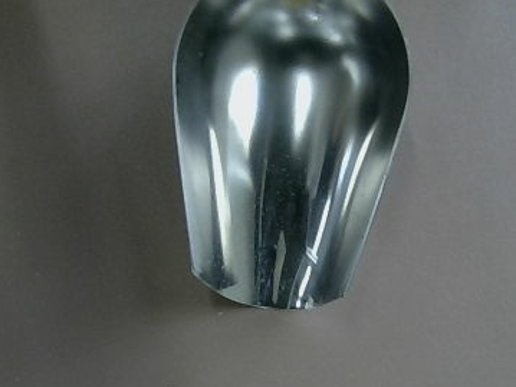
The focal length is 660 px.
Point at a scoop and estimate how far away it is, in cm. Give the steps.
Position in the image: (292, 65)
Edge pixels: (176, 126), (400, 126)
Size in the image = 400 − 176 = 224 px
Actual size ≈ 9.3 cm
Distance = focal length × actual size / size in the image = 660 × 9.3 / 224 = 27.4 cm
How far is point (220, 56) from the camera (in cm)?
27.1
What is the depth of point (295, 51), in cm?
27.4
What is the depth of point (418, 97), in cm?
31.0
